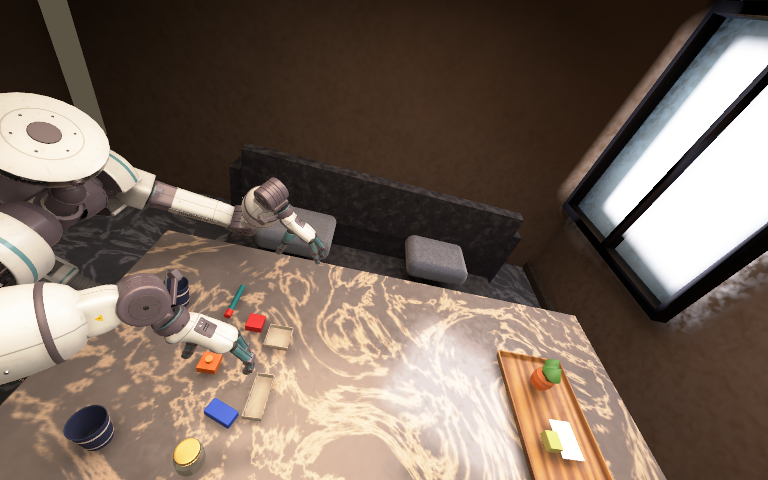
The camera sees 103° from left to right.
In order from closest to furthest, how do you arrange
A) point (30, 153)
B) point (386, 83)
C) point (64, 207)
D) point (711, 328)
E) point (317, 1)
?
point (30, 153), point (64, 207), point (711, 328), point (317, 1), point (386, 83)

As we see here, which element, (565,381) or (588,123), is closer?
(565,381)

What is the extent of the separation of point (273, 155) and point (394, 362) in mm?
1388

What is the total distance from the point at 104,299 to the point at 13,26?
289.8cm

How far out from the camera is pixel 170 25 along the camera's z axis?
201.5cm

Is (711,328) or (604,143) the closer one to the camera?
(711,328)

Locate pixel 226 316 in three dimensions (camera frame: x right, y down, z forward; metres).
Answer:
(-0.606, 0.294, 1.184)

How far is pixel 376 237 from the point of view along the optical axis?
225.2cm

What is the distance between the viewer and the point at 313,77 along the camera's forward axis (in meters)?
2.187

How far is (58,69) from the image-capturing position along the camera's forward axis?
7.783 feet

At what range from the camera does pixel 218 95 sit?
2.279m

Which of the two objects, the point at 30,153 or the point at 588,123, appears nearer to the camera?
the point at 30,153

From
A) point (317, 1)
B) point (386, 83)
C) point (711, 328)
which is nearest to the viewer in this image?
point (711, 328)

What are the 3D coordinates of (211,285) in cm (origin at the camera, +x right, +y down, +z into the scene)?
(-72.0, 19.0, 128.4)

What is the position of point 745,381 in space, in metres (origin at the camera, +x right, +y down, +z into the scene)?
(1.732, 0.678, 1.474)

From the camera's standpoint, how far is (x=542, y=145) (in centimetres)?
245.3

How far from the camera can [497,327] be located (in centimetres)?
153.5

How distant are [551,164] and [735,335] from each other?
5.056 ft

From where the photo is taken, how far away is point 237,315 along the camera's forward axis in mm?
1213

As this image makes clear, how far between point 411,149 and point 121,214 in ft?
7.603

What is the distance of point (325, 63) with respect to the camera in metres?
2.130

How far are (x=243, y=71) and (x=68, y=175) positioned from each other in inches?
68.91

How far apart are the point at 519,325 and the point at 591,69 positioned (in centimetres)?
184.4
